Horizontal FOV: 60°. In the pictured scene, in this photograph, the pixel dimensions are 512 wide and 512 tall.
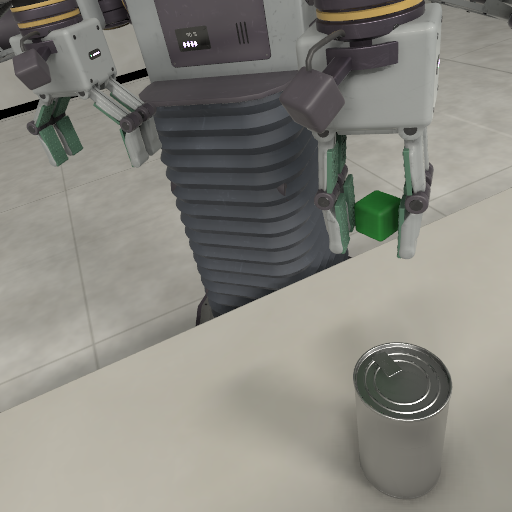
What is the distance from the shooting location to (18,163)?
141.06 inches

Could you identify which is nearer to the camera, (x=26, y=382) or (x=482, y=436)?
(x=482, y=436)

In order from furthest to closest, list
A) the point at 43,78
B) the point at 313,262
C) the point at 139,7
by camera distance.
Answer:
the point at 313,262, the point at 139,7, the point at 43,78

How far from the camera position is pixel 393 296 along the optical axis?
62.2 centimetres

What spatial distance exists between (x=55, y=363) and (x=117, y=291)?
41.3cm

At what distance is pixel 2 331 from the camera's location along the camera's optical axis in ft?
6.286

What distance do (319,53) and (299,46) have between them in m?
0.013

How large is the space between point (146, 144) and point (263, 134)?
0.315 metres

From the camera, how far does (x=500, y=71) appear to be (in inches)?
129.59

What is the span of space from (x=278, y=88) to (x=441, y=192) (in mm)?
1661

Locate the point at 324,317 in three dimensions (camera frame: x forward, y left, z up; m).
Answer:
(0.613, -0.094, -0.085)

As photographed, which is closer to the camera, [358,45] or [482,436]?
[358,45]

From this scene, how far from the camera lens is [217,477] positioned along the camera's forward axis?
46.1 centimetres

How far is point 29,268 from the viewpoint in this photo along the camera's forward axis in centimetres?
228.4

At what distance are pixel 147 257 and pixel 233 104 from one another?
1.523 m

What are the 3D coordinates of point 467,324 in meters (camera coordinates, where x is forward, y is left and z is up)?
(0.560, -0.266, -0.086)

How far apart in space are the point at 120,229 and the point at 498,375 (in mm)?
2206

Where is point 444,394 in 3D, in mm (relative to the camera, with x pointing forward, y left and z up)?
(352, -149, -109)

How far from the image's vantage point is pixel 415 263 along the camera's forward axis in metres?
0.668

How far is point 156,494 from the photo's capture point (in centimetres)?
45.9

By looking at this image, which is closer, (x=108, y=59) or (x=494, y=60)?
(x=108, y=59)

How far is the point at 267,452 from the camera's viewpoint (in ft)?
1.552

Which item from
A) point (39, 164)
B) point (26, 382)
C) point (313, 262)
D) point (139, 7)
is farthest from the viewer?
point (39, 164)
